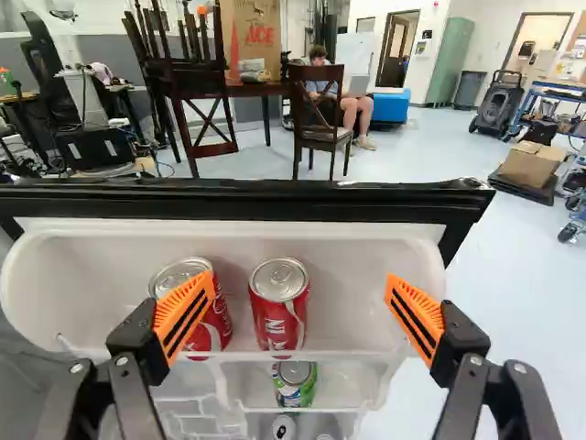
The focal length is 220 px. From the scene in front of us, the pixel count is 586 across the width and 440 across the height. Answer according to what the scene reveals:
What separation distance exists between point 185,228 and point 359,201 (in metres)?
0.155

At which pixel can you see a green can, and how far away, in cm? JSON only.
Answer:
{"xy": [295, 387], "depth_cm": 28.5}

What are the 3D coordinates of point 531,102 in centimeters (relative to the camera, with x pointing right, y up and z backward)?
(343.6, 190.2, -314.6)

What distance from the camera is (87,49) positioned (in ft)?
6.983

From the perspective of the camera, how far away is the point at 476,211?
0.189m

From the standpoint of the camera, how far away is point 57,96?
63.11 inches

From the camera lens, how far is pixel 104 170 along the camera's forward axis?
1201 millimetres

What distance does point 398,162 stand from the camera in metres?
2.494

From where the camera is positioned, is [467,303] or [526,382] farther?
[467,303]

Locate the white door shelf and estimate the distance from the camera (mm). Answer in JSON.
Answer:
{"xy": [365, 266], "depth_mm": 220}

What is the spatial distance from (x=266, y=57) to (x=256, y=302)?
2419 millimetres

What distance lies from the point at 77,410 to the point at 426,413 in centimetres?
92.0

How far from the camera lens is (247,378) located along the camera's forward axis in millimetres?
332

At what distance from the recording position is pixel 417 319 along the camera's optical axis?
5.37 inches

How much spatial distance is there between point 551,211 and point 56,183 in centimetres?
269.2

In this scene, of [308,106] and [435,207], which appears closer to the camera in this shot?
[435,207]

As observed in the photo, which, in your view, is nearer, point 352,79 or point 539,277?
point 539,277

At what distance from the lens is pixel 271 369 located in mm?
330

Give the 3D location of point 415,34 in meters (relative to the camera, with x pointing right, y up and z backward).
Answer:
(2.791, 4.811, -5.278)
